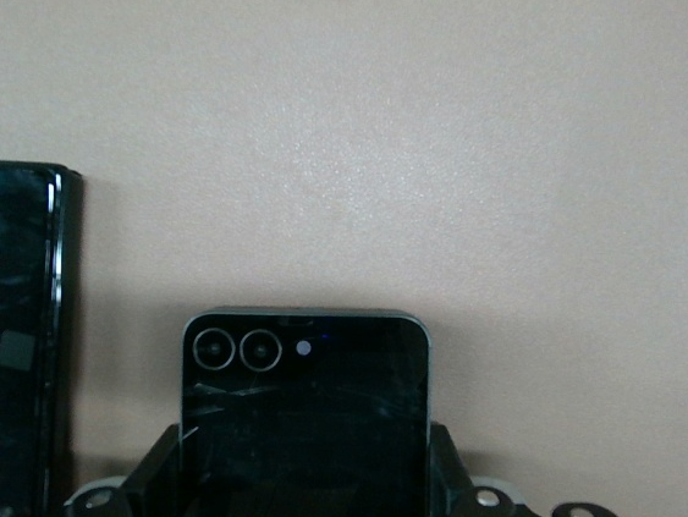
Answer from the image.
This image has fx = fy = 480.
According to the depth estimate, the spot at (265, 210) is 6 in from the camera.
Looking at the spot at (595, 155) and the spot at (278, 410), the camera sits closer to the spot at (278, 410).
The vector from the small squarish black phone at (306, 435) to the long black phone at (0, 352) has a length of 4 in.
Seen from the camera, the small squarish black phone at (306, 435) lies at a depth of 5 in.
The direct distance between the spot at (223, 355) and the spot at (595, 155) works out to 5 in.
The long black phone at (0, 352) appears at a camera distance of 5 in.
